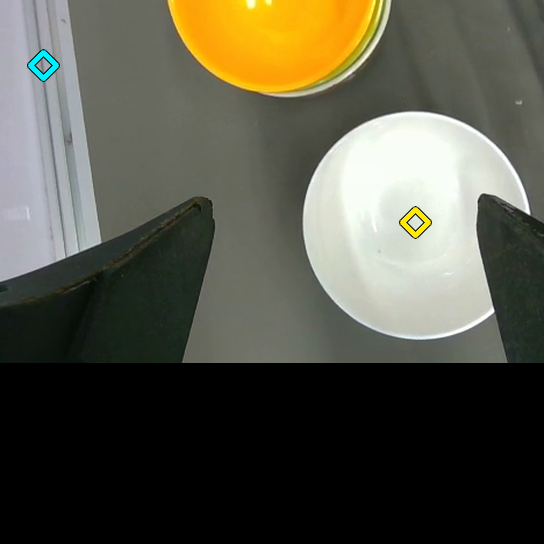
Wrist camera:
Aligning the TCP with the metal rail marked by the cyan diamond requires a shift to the left.
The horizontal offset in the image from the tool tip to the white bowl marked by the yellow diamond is 1.9 inches right.
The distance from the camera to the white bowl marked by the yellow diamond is 11.6 inches.
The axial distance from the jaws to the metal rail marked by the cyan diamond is 8.9 inches.
